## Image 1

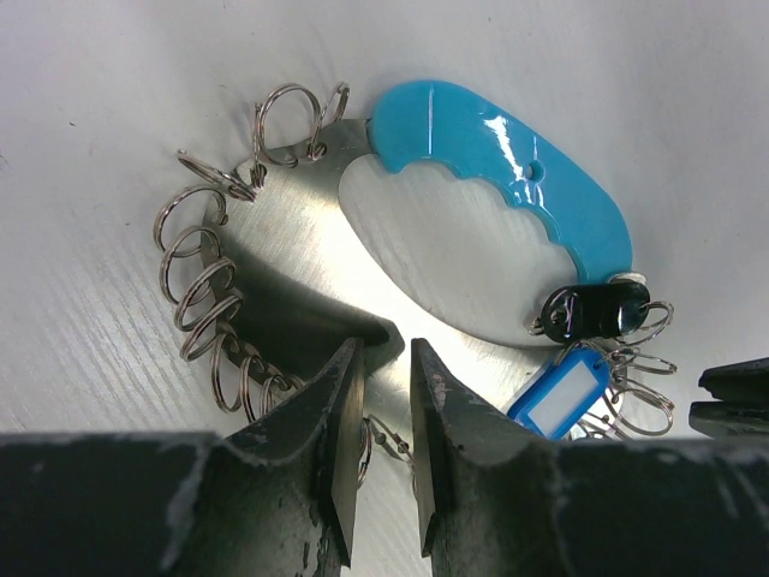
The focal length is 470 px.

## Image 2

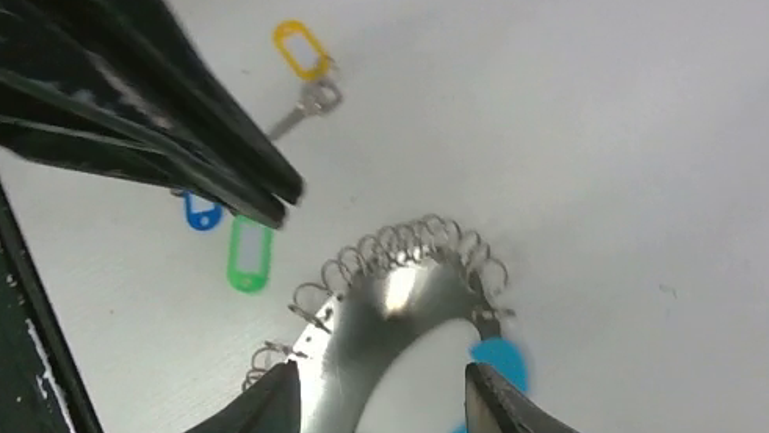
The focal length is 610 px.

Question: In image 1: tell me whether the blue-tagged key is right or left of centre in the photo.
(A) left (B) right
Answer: (B) right

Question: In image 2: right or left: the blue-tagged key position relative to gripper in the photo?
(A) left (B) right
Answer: (A) left

